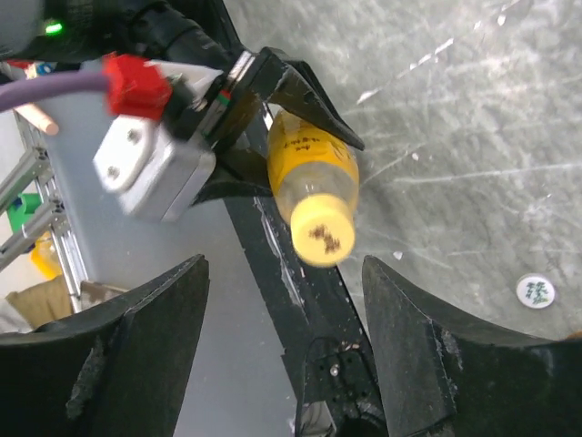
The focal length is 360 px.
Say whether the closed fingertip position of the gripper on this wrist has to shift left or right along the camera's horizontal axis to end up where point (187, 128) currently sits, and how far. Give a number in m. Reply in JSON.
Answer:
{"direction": "left", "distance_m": 0.039}

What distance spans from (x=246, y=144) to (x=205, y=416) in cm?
41.7

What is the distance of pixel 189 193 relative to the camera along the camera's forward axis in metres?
0.160

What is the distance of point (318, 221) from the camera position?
16.2 centimetres

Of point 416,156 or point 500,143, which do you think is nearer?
point 500,143

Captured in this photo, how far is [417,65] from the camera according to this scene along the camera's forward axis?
365 millimetres

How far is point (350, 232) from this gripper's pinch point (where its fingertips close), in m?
0.035

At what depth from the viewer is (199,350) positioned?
0.544 meters

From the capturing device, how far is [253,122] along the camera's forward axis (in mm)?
470

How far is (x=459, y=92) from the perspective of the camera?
0.347m

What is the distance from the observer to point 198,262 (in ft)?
0.435

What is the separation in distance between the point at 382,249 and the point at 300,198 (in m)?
0.235

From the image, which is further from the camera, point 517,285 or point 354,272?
point 354,272

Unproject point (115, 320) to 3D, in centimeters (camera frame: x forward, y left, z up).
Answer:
(7.9, 4.1, -2.3)

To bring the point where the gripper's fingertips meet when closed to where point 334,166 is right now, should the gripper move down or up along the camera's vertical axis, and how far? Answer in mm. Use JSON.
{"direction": "up", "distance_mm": 46}

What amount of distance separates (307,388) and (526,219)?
31.6cm

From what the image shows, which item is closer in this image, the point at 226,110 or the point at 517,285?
the point at 226,110

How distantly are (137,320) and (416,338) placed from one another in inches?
2.50

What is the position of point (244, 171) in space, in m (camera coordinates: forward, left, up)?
(0.249, 0.037, 0.031)

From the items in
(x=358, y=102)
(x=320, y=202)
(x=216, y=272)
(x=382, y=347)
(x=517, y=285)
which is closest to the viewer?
(x=382, y=347)

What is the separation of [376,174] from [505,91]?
14.2cm

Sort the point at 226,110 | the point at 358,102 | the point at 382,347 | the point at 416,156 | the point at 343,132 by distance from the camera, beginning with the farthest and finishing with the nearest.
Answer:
the point at 358,102 > the point at 416,156 > the point at 343,132 > the point at 226,110 > the point at 382,347

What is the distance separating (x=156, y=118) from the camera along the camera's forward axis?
139mm

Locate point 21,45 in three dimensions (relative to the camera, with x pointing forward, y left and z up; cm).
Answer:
(14.5, 11.3, 7.0)

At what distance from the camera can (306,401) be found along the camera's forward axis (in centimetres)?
45.2

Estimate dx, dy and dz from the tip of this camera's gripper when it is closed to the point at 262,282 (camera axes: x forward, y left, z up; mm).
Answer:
(325, 41, -69)

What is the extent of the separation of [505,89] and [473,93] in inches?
1.05
